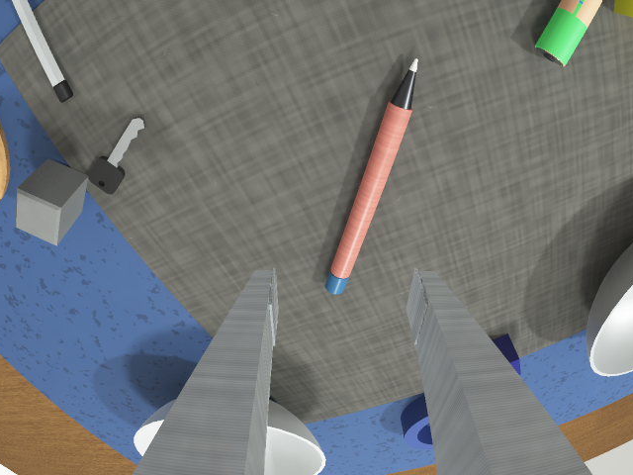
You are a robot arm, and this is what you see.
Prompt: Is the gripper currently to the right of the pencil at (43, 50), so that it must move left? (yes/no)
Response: Yes.

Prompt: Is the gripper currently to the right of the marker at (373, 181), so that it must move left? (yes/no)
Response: No.

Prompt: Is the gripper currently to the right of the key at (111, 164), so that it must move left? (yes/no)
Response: Yes.

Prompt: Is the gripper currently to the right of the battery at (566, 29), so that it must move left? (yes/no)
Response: No.

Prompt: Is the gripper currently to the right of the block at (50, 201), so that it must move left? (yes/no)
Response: Yes.

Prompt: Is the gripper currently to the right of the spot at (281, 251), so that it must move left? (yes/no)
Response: Yes.

